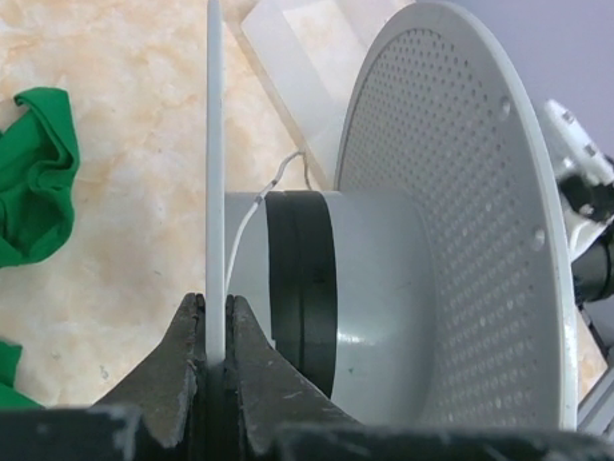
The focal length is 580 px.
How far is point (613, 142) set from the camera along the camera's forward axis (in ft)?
2.605

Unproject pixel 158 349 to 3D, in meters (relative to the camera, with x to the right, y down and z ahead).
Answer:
(-0.027, 0.021, 0.100)

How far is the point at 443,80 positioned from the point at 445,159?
21mm

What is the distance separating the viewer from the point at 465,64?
147 millimetres

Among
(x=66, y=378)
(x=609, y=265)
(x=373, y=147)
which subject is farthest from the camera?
(x=66, y=378)

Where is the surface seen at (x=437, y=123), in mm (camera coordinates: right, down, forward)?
(34, -28, 160)

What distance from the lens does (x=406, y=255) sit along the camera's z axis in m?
0.165

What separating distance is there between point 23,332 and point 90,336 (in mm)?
49

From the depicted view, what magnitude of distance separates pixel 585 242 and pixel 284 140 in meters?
0.347

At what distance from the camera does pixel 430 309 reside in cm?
16.2

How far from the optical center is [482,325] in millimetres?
136

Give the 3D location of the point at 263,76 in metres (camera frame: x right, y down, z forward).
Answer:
(-0.047, -0.158, 0.596)

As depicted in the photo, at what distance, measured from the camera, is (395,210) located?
0.566 ft

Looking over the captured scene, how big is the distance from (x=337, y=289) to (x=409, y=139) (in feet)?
0.169

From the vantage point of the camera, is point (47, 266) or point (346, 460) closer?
point (346, 460)

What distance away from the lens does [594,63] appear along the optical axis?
77.3 centimetres

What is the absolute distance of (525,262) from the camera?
120 mm

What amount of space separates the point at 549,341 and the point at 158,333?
37.7 centimetres

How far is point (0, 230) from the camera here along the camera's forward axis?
0.380 metres

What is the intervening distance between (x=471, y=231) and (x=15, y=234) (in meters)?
0.349

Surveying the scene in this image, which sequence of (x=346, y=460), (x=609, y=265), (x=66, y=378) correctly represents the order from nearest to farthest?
(x=346, y=460) < (x=609, y=265) < (x=66, y=378)

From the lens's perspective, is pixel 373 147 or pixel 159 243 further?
pixel 159 243
